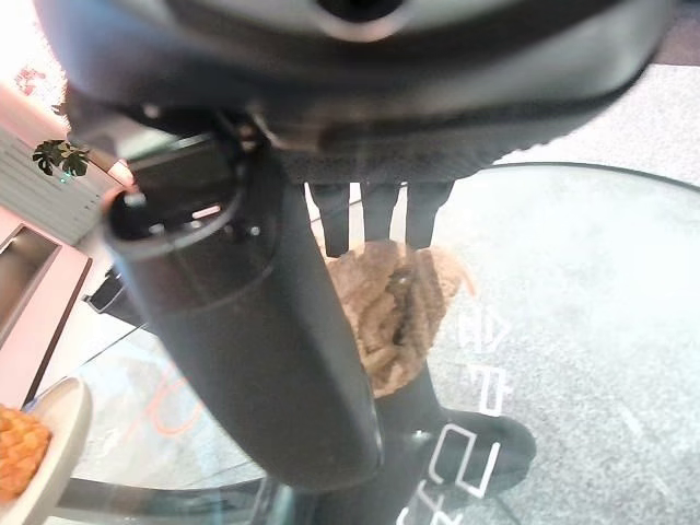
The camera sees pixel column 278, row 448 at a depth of 77 mm.
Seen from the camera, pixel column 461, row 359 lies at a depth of 156 mm.
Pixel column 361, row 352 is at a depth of 146 mm.
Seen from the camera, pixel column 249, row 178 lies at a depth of 54 mm.
